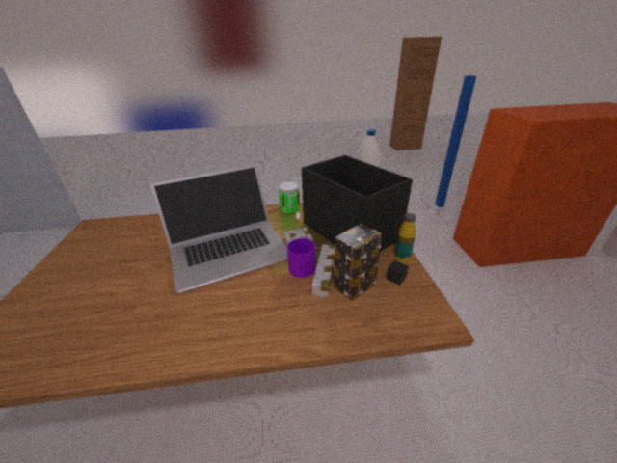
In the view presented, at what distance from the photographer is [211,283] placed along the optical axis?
0.84 m

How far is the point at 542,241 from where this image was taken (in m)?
1.78

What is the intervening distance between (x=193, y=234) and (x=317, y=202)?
43.8 centimetres

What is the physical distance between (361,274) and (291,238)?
1.021ft

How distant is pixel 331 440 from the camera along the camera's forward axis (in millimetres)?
1069

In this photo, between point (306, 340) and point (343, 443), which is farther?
point (343, 443)

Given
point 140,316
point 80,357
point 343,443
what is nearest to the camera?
point 80,357

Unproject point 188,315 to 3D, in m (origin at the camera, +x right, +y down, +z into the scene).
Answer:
(-0.306, 0.215, 0.753)

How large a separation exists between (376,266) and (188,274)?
21.29 inches

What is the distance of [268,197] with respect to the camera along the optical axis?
8.997 ft

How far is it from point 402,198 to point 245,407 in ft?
3.28

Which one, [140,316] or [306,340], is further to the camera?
[140,316]

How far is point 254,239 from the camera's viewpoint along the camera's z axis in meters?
1.01

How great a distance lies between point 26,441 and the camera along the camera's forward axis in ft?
3.58

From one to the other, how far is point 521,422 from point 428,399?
12.78 inches

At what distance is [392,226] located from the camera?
93.7 centimetres

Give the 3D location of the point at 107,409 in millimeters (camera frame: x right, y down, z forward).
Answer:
(-802, 709, 1180)

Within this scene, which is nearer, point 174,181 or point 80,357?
point 80,357

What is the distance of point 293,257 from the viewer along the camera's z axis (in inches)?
32.54

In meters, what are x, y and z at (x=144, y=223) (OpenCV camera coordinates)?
(-0.639, -0.032, 1.150)

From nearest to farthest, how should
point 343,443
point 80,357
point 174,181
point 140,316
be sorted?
1. point 80,357
2. point 140,316
3. point 174,181
4. point 343,443

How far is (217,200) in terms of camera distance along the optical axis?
1026 mm

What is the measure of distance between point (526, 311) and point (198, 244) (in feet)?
5.40
